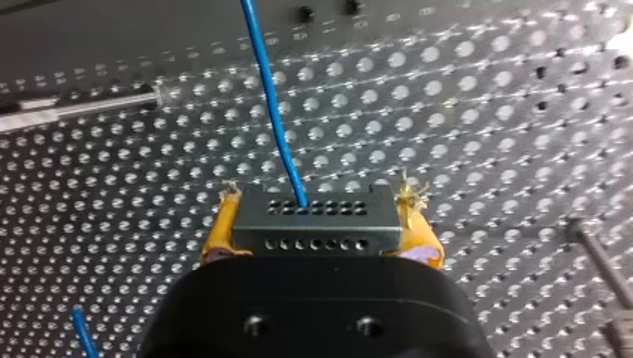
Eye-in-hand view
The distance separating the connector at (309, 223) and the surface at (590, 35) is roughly 22.3 cm.
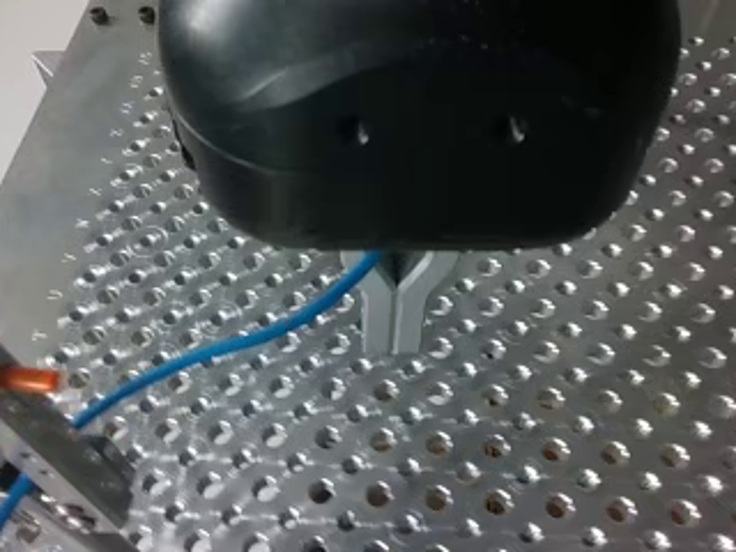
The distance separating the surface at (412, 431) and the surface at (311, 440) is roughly 3.7 cm.
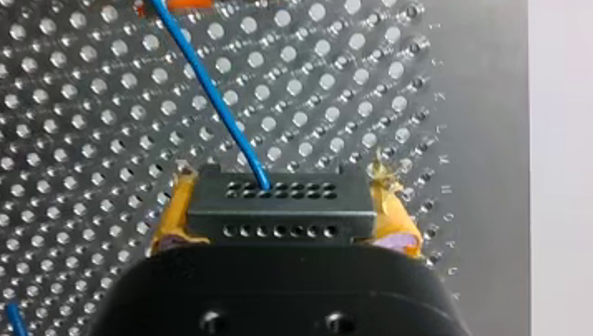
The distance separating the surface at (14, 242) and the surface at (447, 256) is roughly 30.6 cm.
